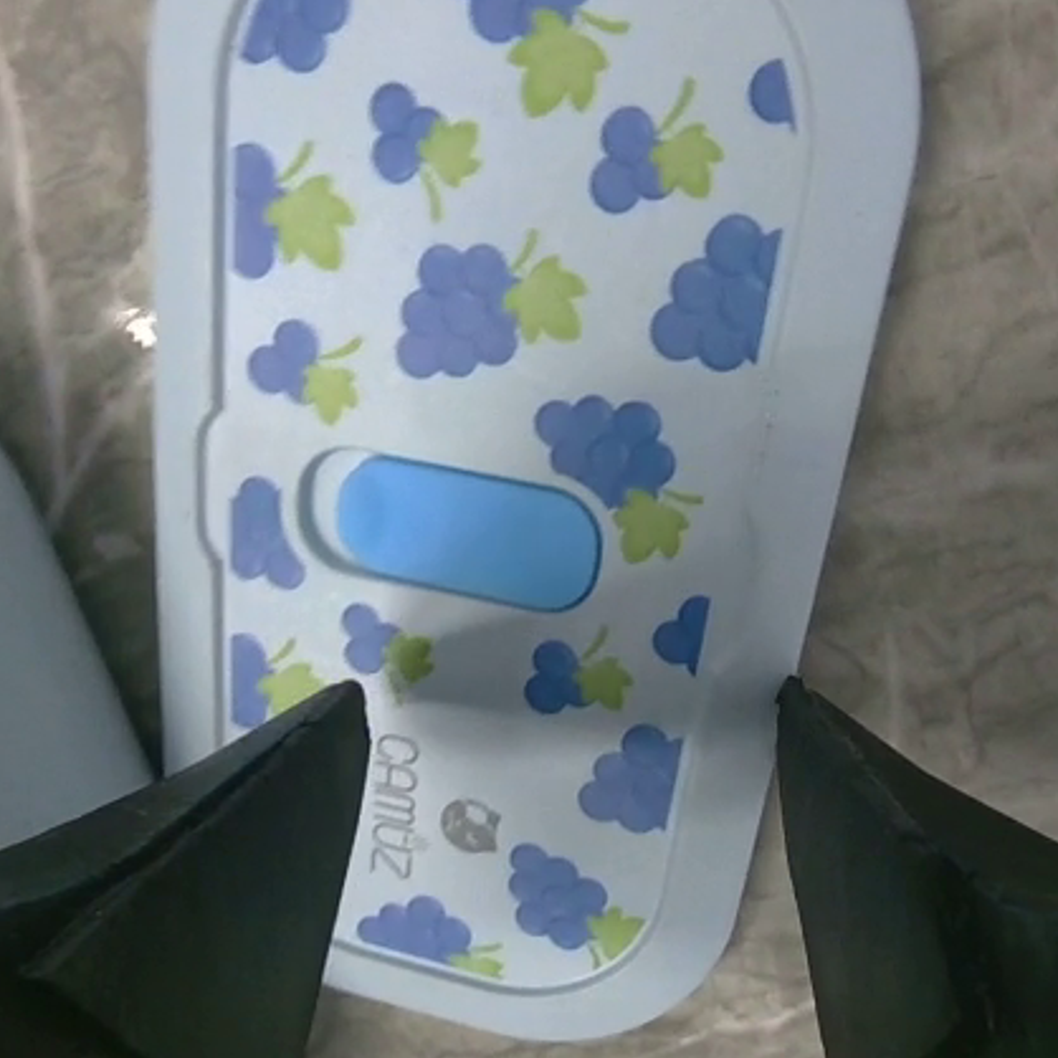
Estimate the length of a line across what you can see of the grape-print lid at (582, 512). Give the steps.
Actual span ≈ 10.4 cm
Edges: (158, 512), (833, 512)
Span in pixels = 833 - 158 = 675 px
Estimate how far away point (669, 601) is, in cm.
14.5
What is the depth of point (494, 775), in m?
0.16
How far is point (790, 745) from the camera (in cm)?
13.6
